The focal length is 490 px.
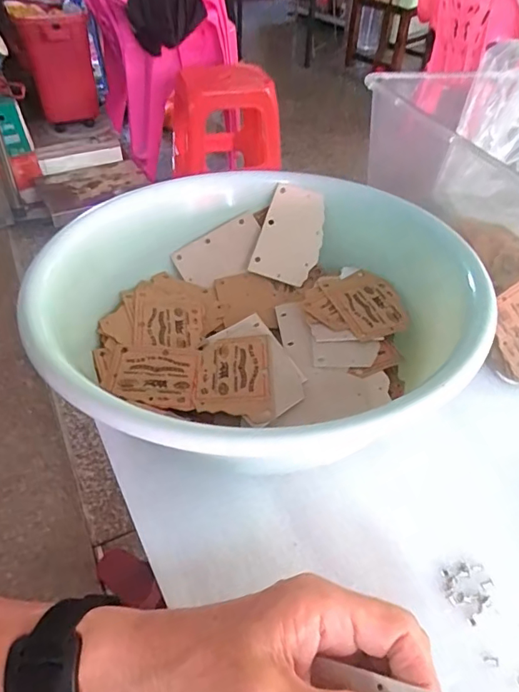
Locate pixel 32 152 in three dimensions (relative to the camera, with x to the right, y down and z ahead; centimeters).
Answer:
(-89.0, -75.7, 192.2)

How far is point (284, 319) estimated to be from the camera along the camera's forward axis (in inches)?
15.85

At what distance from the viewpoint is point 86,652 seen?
0.22 metres

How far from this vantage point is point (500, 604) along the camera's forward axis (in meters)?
0.27

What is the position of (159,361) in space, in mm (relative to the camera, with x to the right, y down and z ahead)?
(-72, 11, 354)

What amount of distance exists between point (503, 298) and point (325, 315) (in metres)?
0.14

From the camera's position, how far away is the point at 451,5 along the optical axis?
216.8 cm

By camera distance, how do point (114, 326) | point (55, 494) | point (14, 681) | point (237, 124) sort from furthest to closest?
point (237, 124) → point (55, 494) → point (114, 326) → point (14, 681)

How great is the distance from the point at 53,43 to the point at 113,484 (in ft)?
5.08

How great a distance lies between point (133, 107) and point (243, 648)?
7.344ft

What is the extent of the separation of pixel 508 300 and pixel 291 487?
225 millimetres

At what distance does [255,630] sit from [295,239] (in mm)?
319

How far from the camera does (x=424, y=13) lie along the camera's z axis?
92.41 inches

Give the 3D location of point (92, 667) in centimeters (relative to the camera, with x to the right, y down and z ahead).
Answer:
(-7.3, 14.1, 21.5)

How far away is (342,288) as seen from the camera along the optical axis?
0.41 metres

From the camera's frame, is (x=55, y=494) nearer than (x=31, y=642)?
No

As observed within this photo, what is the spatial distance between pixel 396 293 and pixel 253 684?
0.965ft

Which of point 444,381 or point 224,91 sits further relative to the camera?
point 224,91

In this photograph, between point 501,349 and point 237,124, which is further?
point 237,124

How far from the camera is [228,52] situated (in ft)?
6.49

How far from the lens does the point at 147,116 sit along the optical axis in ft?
6.92

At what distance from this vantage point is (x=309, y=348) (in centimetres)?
37.0

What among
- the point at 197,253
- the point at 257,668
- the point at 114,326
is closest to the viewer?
the point at 257,668
